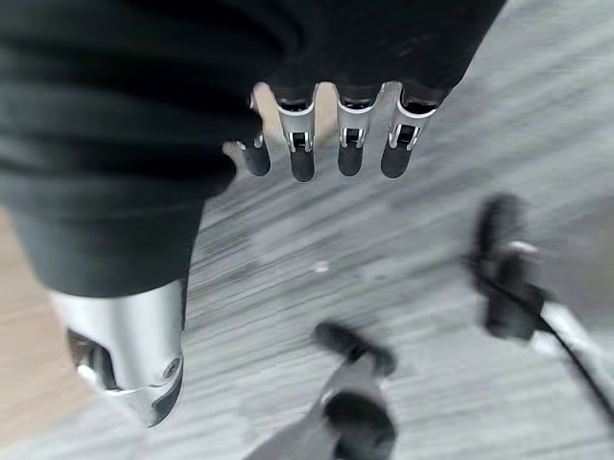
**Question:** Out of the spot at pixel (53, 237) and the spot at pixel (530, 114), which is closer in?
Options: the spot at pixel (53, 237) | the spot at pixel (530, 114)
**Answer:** the spot at pixel (53, 237)

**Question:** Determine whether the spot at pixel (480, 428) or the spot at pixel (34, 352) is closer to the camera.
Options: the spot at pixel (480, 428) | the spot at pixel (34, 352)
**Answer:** the spot at pixel (34, 352)

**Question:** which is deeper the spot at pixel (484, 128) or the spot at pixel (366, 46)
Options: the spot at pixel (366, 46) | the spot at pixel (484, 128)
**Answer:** the spot at pixel (484, 128)

